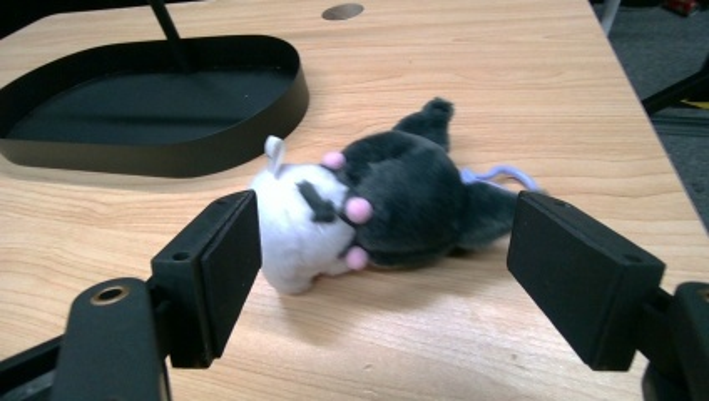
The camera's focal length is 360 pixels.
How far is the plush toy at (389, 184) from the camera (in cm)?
16.4
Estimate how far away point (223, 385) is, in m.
0.151
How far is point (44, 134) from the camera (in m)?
0.323
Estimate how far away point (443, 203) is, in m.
0.156
